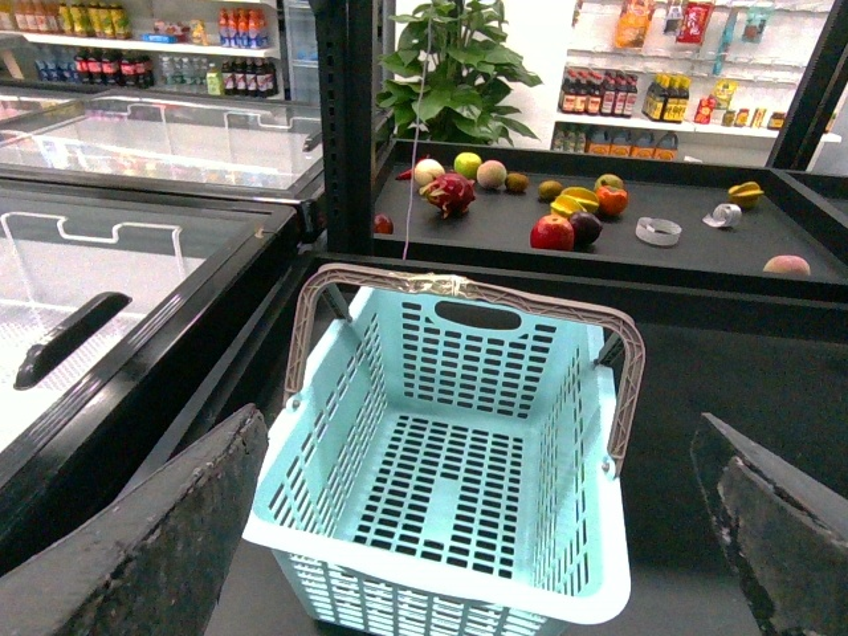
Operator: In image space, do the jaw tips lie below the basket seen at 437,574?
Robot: no
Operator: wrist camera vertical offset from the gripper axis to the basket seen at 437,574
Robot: 242 millimetres down
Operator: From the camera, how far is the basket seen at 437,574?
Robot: 342 millimetres
